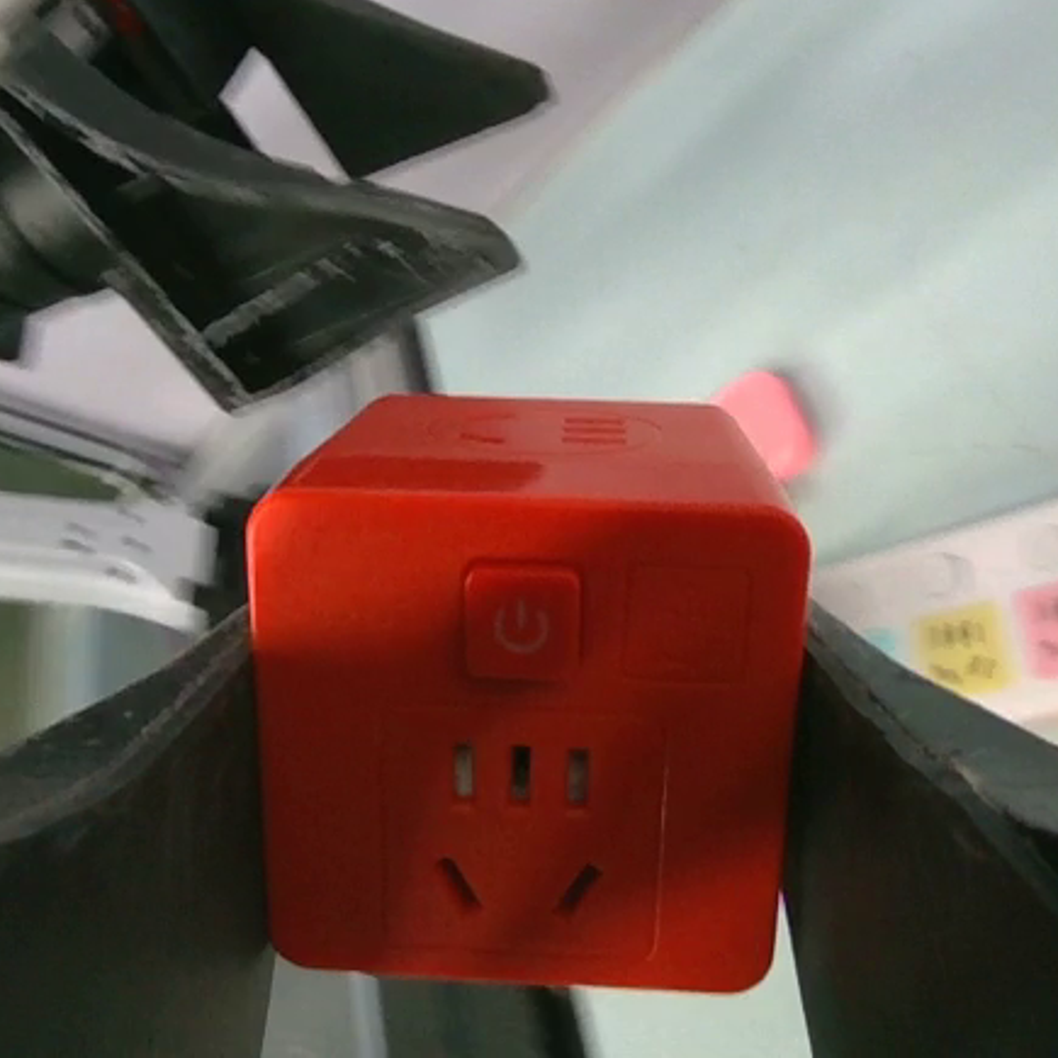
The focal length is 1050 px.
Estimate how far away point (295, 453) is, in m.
0.856
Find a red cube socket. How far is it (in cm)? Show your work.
Pixel: (529, 560)
Endpoints: (260, 679), (794, 701)
Span in the image = sqrt((794 - 260)^2 + (701 - 679)^2) = 534 px
Actual span: about 5.6 cm
Depth = focal length * actual span / span in the image = 1050 * 5.6 / 534 = 11.0 cm
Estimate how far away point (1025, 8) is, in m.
0.507
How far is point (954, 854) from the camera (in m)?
0.074
